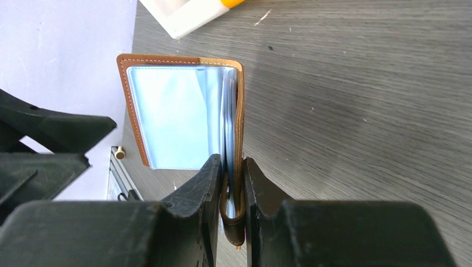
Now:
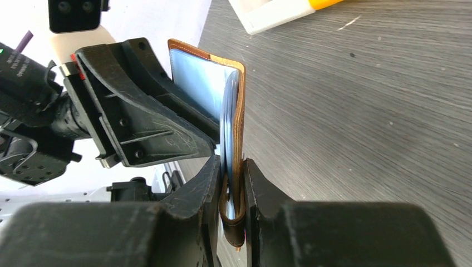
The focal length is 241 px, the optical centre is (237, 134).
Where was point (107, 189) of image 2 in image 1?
hidden
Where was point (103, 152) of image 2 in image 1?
moved
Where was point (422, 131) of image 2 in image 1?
[338, 112]
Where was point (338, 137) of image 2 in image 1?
[272, 129]
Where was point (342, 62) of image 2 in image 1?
[263, 55]
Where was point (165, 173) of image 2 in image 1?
[121, 195]
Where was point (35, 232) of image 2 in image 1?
on the gripper
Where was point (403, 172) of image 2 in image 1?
[329, 153]
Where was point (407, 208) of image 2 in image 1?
on the gripper
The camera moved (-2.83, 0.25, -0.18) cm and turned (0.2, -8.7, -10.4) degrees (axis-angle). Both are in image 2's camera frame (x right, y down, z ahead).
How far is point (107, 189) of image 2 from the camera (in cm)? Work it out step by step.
Same point in image 1: hidden, so can't triangulate
Depth ≈ 44.6 cm
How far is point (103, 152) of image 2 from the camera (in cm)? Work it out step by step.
Same point in image 1: it moved, so can't triangulate
Depth ≈ 20.0 cm
